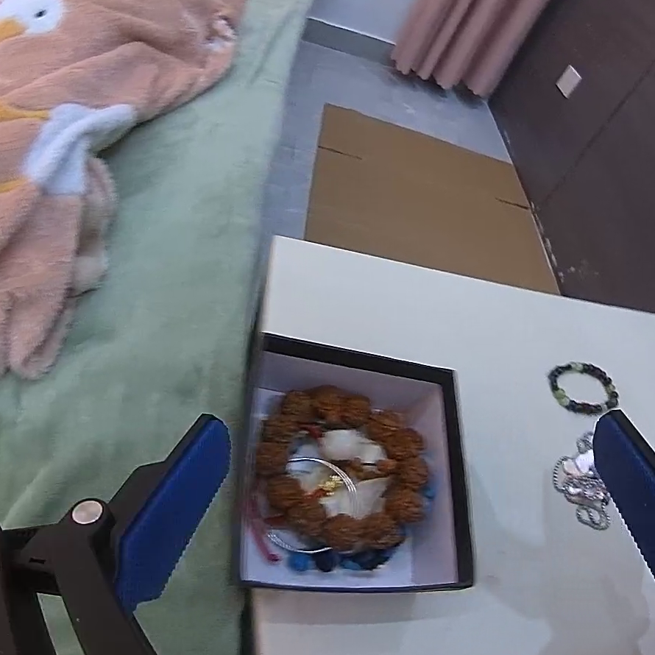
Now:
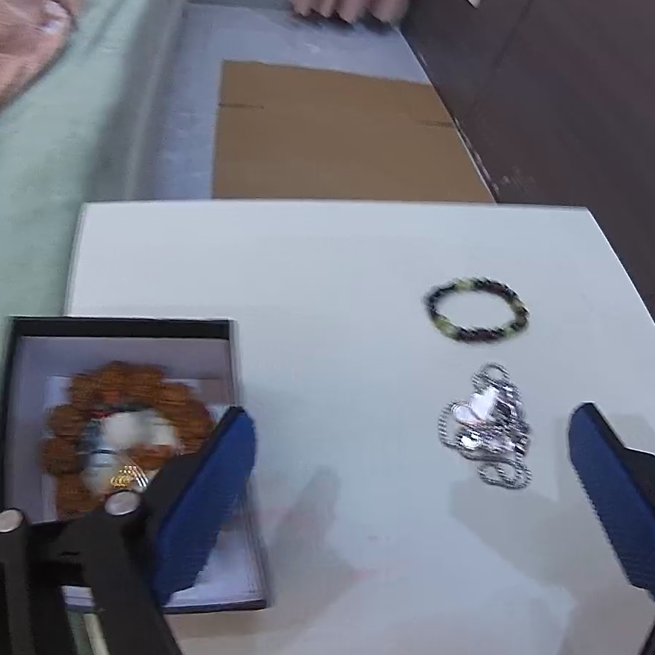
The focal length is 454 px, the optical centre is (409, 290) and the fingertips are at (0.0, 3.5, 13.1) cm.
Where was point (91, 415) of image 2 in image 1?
[306, 428]
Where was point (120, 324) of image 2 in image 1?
[348, 356]
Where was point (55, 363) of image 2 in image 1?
[277, 378]
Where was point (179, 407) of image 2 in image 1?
[392, 432]
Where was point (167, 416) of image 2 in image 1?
[375, 438]
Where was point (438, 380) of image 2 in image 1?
[554, 438]
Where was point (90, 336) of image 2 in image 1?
[318, 360]
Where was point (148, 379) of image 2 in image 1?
[361, 405]
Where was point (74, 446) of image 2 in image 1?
[289, 452]
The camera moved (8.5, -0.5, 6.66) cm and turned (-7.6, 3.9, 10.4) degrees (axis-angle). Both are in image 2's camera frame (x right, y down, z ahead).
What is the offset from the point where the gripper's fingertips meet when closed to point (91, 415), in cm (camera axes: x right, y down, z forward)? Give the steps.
Match in image 1: (306, 428)
Lens distortion: too large to triangulate
Depth ≈ 16.0 cm
Right of the camera ≈ -14.2 cm
Down from the camera ≈ 5.6 cm
Offset = (right, down, depth) − fingertips = (-14.2, 5.6, 16.0) − (0.0, 3.5, 13.1) = (-14.2, 2.1, 2.9) cm
Between the fingers? no
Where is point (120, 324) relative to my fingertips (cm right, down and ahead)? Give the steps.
Match in image 1: (348, 356)
Lens distortion: too large to triangulate
Depth ≈ 16.0 cm
Right of the camera ≈ -12.0 cm
Down from the camera ≈ 1.4 cm
Offset = (right, down, depth) − fingertips = (-12.0, 1.4, 16.0) − (0.0, 3.5, 13.1) = (-12.0, -2.1, 2.9) cm
Between the fingers? no
